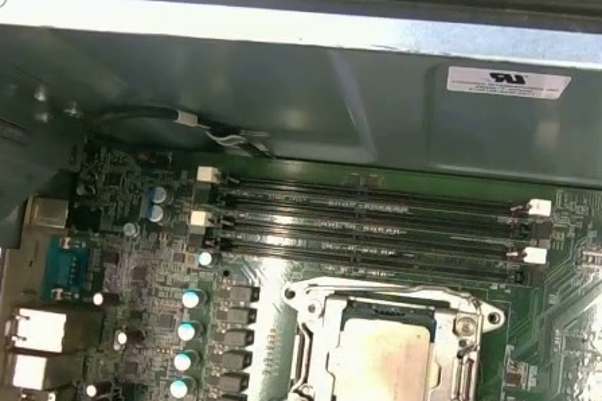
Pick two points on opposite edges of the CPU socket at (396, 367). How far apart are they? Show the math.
Actual size ≈ 8.3 cm
Edges: (293, 357), (476, 376)
Size in pixels = sqrt((476 - 293)^2 + (376 - 357)^2) = 184 px
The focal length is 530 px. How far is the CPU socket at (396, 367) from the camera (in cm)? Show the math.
Depth = focal length * actual size / size in pixels = 530 * 8.3 / 184 = 23.9 cm
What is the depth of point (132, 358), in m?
0.257
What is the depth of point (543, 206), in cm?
22.9
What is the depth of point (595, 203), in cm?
24.4
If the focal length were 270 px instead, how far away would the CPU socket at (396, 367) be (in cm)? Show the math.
Depth = focal length * actual size / size in pixels = 270 * 8.3 / 184 = 12.2 cm
